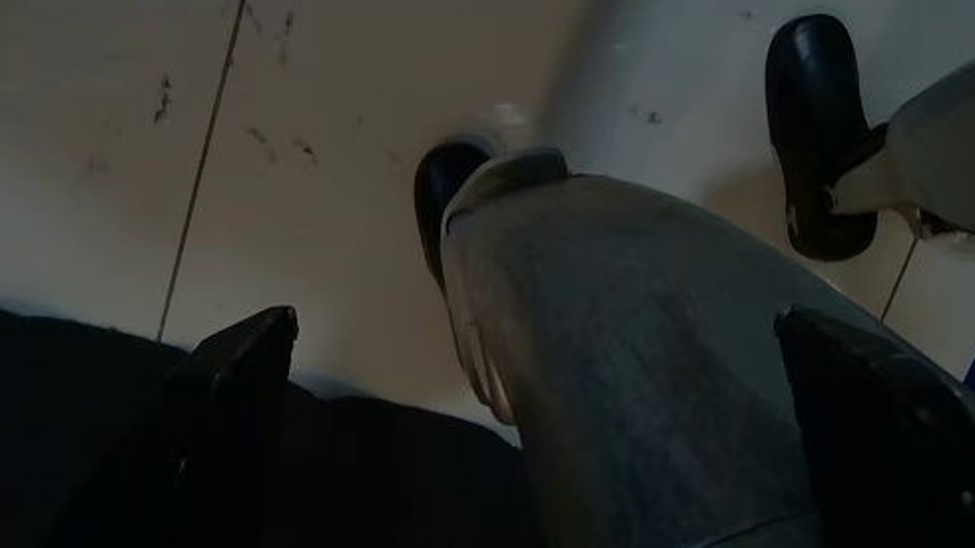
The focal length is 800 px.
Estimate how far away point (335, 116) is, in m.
0.595
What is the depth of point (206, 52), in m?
0.574
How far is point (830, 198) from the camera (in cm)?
60.2
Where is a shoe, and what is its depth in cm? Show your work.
Position in the image: (820, 134)
Edge pixels: (804, 19), (849, 256)
Apparent span = √((849 − 804)² + (256 − 19)²) = 241 px
True span ≈ 19.0 cm
Depth = focal length × true span / apparent span = 800 × 19.0 / 241 = 63.1 cm
